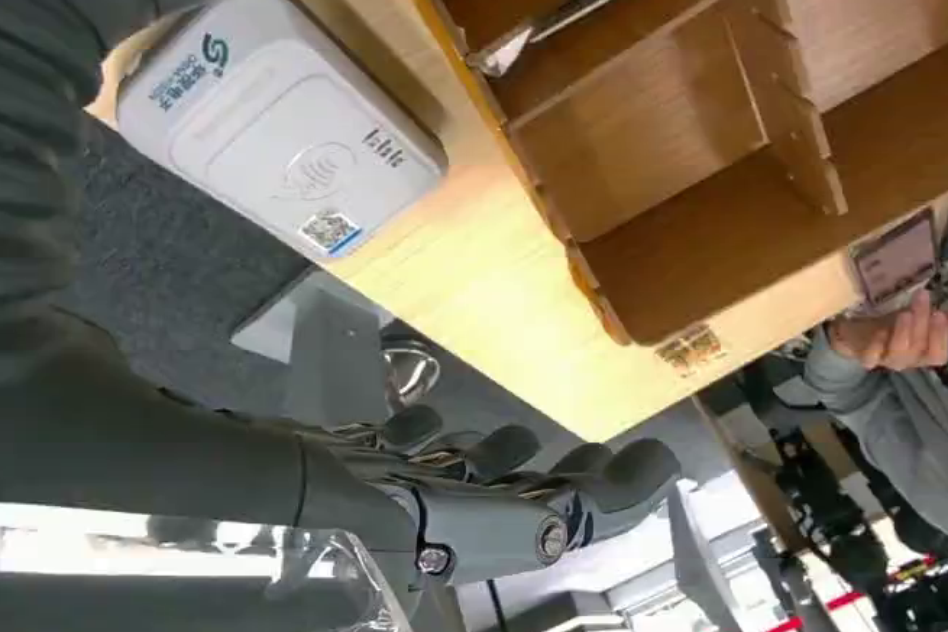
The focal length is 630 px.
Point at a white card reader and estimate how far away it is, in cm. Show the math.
Position in the image: (285, 132)
Edge pixels: (170, 32), (374, 229)
Span in the image = sqrt((374 - 170)^2 + (229 - 32)^2) = 284 px
Real span: about 12.1 cm
Depth = focal length * real span / span in the image = 630 * 12.1 / 284 = 26.8 cm
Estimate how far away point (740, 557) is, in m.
4.701
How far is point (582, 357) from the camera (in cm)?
55.1
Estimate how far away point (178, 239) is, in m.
1.220
